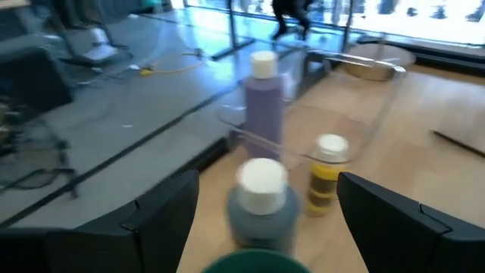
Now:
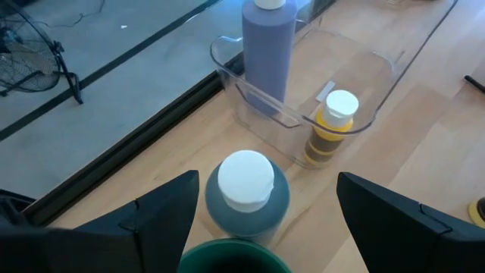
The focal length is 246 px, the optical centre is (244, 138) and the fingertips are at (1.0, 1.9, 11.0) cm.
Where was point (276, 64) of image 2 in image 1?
[273, 122]
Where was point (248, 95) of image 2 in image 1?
[253, 147]
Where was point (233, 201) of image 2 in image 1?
[253, 192]
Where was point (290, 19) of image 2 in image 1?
[280, 85]
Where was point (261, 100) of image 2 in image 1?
[264, 148]
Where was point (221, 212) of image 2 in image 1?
[240, 218]
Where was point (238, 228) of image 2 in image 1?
[256, 230]
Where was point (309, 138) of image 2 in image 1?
[309, 183]
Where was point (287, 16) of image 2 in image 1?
[278, 83]
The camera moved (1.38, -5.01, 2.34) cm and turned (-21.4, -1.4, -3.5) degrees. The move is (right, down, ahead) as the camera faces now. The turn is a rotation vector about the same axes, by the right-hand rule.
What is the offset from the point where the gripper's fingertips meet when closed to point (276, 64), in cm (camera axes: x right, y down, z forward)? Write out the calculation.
Match in image 1: (273, 122)
Lens distortion: small
Corrected for the turn = (273, 122) rotated by (21.4, 1.4, 3.5) degrees = (286, 25)
Parallax in y = 25 − 64 = -39 px
Pixels from centre = 25 − 138 = -113 px
Depth = (focal length × move down − pixels from centre × move ahead) / parallax = (246 × (-5.01) − (-113) × 2.34) / (-39) = (-1232.46 − (-264.42)) / (-39) = -968.04 / (-39) = 24.8 cm
Right of the camera = (x − centre x) × depth / focal length = (276 − 244) × 24.8 / 246 = 3.2 cm
Down from the camera = (y − centre y) × depth / focal length = (64 − 138) × 24.8 / 246 = -7.5 cm
From the fingertips = (right, down, depth) − fingertips = (3.2, -7.5, 24.8) − (1.0, 1.9, 11.0) = (2.2, -9.4, 13.8) cm
Would the fingertips close on that exact spot? no
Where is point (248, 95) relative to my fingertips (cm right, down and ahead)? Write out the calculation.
Match in image 1: (253, 147)
Lens distortion: small
Corrected for the turn = (253, 147) rotated by (21.4, 1.4, 3.5) degrees = (262, 53)
Parallax in y = 53 − 95 = -42 px
Pixels from centre = 53 − 138 = -85 px
Depth = (focal length × move down − pixels from centre × move ahead) / parallax = (246 × (-5.01) − (-85) × 2.34) / (-42) = (-1232.46 − (-198.9)) / (-42) = -1033.56 / (-42) = 24.6 cm
Right of the camera = (x − centre x) × depth / focal length = (248 − 244) × 24.6 / 246 = 0.4 cm
Down from the camera = (y − centre y) × depth / focal length = (95 − 138) × 24.6 / 246 = -4.3 cm
From the fingertips = (right, down, depth) − fingertips = (0.4, -4.3, 24.6) − (1.0, 1.9, 11.0) = (-0.6, -6.2, 13.6) cm
Would the fingertips close on that exact spot? no
